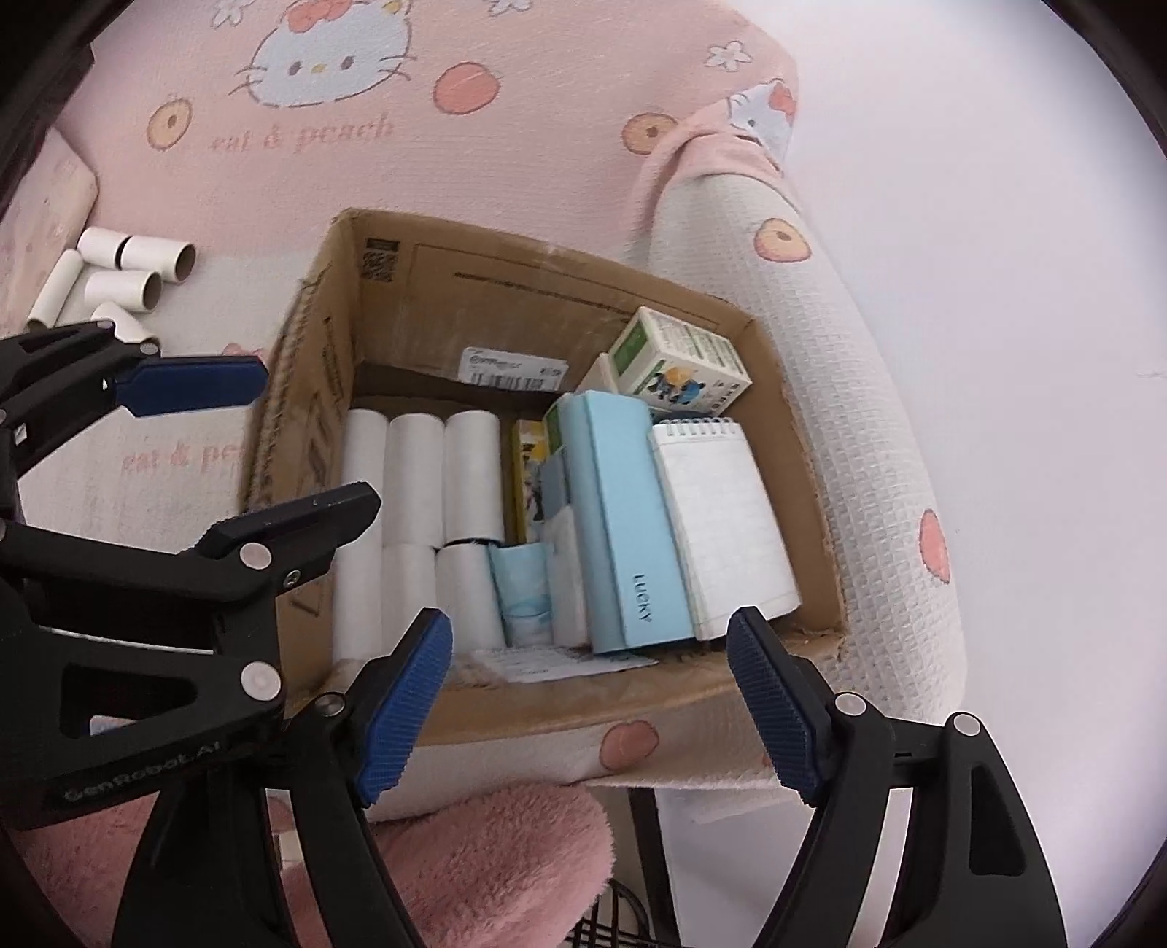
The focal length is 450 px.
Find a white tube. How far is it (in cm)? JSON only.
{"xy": [472, 469], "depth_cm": 28.6}
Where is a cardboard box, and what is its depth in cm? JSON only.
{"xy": [399, 294], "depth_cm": 23.1}
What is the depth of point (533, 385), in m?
0.31
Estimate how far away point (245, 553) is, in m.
0.07
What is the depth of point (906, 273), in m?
0.27
